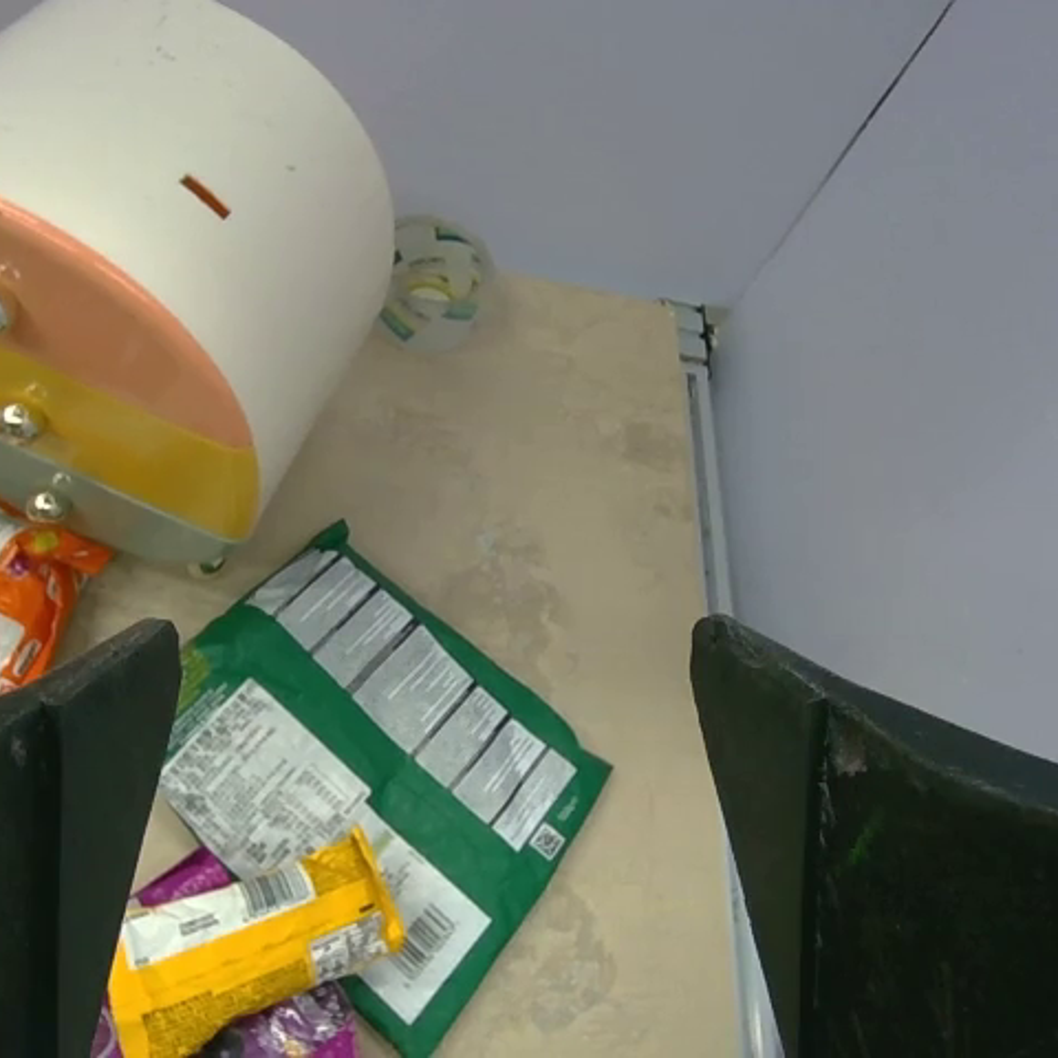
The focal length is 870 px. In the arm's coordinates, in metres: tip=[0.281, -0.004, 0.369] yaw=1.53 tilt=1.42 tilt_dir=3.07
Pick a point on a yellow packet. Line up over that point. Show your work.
Yellow packet: at (201, 959)
Spot straight below the gripper: (322, 886)
Gap right in the image ≈ -0.050 m
Gap up in the image ≈ -0.033 m
Image right, in the arm's axes = (cos(yaw), sin(yaw)) = (cos(1.53), sin(1.53)) = (0.041, 0.999)
Image up, in the arm's axes = (-sin(yaw), cos(yaw)) = (-0.999, 0.041)
Move = gap right × image right + gap up × image up = -0.050 × (0.041, 0.999) + (-0.033) × (-0.999, 0.041) = (0.031, -0.051) m
Goal = tip + move = (0.281, -0.004) + (0.031, -0.051) = (0.312, -0.055) m
Length of the move = √(0.031² + (-0.051)²) = 0.060 m
Lined up already (within 0.02 m)? 0.060 ≥ 0.02, so no
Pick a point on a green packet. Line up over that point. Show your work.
Green packet: at (340, 706)
Spot straight below the gripper: (322, 886)
Gap right in the image ≈ 0.006 m
Gap up in the image ≈ 0.098 m
Image right, in the arm's axes = (cos(yaw), sin(yaw)) = (cos(1.53), sin(1.53)) = (0.041, 0.999)
Image up, in the arm's axes = (-sin(yaw), cos(yaw)) = (-0.999, 0.041)
Move = gap right × image right + gap up × image up = 0.006 × (0.041, 0.999) + 0.098 × (-0.999, 0.041) = (-0.098, 0.010) m
Goal = tip + move = (0.281, -0.004) + (-0.098, 0.010) = (0.183, 0.006) m
Length of the move = √((-0.098)² + 0.010²) = 0.099 m
Lined up already (within 0.02 m)? 0.099 ≥ 0.02, so no
